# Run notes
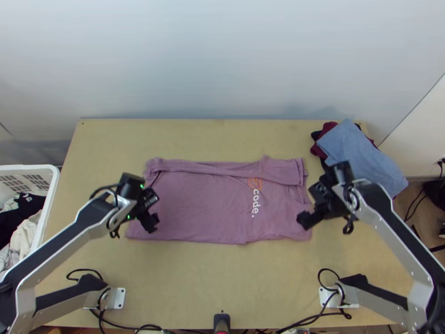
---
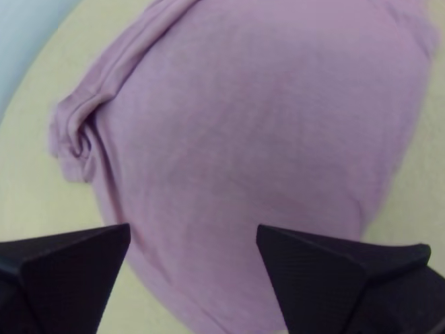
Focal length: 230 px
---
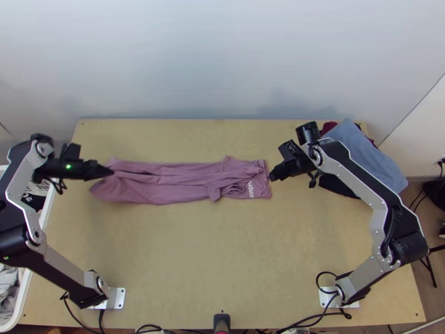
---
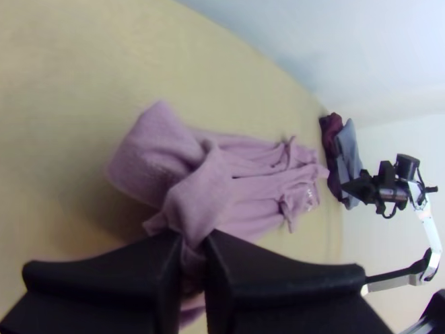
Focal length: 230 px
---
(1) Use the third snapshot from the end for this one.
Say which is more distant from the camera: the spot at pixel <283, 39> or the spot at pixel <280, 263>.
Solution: the spot at pixel <283, 39>
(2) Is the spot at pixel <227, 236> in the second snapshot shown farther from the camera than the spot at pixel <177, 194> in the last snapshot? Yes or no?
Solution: yes
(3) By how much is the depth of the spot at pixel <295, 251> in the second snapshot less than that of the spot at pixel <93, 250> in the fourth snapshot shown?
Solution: 9.2 cm
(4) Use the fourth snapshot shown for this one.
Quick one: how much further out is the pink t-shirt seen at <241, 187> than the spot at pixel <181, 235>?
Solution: roughly 24.3 cm
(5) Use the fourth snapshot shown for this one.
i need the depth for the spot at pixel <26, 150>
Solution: roughly 13.5 cm
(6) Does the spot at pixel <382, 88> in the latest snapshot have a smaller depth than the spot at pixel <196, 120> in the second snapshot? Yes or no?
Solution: no
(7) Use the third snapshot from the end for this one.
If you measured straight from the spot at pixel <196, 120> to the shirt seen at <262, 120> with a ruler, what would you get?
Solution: roughly 5.5 cm
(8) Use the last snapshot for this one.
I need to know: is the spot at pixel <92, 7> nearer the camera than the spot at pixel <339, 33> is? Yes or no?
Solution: yes
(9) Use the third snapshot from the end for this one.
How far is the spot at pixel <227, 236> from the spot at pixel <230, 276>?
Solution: roughly 3.2 cm
